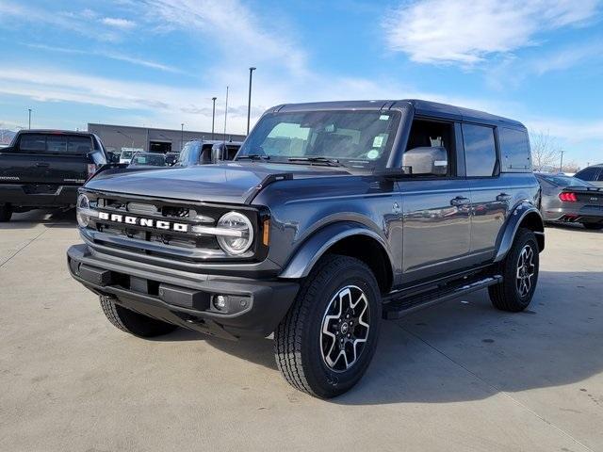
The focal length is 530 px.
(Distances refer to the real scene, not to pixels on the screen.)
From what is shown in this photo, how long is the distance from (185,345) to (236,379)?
0.78 meters

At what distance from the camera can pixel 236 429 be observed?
2.93 m

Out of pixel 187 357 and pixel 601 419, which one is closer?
pixel 601 419

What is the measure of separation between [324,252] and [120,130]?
6912cm

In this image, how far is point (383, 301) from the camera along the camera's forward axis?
3916mm

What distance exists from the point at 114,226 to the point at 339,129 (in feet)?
6.30

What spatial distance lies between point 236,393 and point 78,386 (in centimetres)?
99

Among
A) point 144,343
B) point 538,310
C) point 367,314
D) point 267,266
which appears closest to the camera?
point 267,266

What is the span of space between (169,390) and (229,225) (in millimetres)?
1236

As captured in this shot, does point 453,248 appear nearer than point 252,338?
No

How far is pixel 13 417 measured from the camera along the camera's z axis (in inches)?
116

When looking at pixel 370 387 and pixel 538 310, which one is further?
pixel 538 310

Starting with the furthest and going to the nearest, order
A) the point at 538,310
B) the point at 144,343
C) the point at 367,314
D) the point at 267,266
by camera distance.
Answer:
the point at 538,310 > the point at 144,343 > the point at 367,314 > the point at 267,266

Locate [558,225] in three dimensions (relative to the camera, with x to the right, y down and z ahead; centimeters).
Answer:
(729, -1, 1511)

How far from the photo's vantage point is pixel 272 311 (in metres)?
2.89

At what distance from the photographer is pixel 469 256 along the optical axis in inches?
187

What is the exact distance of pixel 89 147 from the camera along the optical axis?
36.2 ft

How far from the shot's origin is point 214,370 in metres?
3.72

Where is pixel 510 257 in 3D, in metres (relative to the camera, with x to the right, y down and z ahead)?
(2.14, 0.32, 5.46)

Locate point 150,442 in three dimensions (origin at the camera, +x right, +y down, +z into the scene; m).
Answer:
(-0.79, 1.12, 2.76)

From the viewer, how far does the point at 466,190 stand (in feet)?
15.2

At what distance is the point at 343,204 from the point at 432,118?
5.19 ft

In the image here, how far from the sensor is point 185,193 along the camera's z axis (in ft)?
9.94
